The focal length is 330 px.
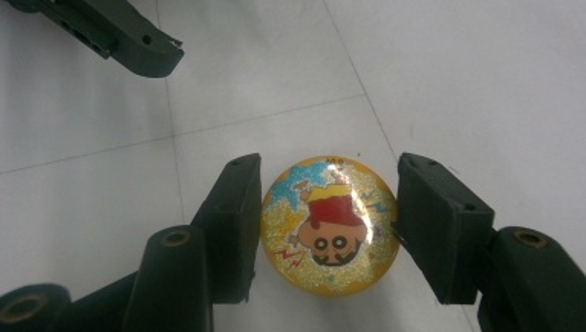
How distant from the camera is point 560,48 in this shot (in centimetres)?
17.1

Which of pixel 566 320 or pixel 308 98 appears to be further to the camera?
pixel 308 98

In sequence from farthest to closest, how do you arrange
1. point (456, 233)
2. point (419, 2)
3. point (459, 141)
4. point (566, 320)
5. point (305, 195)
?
point (419, 2) > point (459, 141) > point (305, 195) > point (456, 233) > point (566, 320)

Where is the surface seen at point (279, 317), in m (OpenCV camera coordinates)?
(-0.005, 0.053, 0.117)

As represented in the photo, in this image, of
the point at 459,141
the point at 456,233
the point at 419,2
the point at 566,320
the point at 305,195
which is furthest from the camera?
the point at 419,2

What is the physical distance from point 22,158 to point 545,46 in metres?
0.26

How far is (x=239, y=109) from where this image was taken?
0.508ft

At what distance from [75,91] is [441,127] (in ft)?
0.57

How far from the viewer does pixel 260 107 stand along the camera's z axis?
155 millimetres

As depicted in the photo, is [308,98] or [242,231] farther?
[308,98]

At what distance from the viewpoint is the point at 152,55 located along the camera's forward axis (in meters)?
0.10

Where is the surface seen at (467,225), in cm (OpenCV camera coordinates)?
(3.5, 1.2, 6.6)

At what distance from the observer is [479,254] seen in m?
0.07

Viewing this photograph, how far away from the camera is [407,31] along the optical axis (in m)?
0.18

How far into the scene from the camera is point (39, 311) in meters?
0.05

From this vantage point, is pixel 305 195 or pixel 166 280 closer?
pixel 166 280

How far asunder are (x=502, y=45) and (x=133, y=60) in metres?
0.18

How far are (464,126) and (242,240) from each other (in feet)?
0.41

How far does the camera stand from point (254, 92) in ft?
0.52

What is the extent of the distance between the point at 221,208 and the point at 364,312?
7.5 cm

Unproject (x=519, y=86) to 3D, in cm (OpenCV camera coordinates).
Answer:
(11.2, -3.9, 16.0)

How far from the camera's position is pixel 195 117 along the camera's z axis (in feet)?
0.50

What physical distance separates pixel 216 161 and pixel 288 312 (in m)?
0.07
